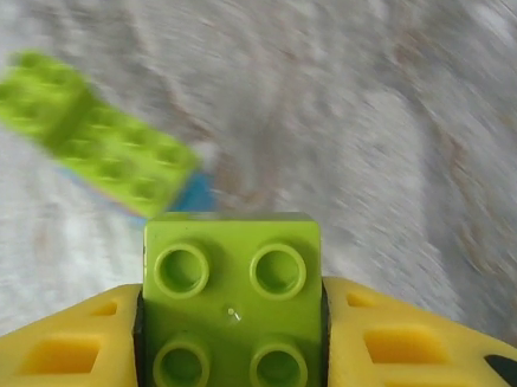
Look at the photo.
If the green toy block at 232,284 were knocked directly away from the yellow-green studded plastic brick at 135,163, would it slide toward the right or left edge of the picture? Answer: right
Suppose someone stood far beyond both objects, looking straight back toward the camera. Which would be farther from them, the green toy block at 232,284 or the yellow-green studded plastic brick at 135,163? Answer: the green toy block
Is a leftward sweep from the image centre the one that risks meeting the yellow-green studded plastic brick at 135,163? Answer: yes
